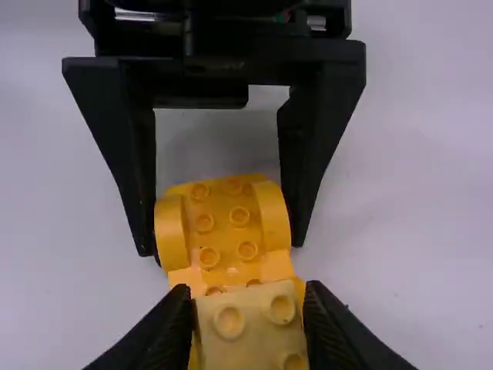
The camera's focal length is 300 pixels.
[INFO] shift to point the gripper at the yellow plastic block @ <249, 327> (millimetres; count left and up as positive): [0, -9]
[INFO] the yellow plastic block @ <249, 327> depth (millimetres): 96
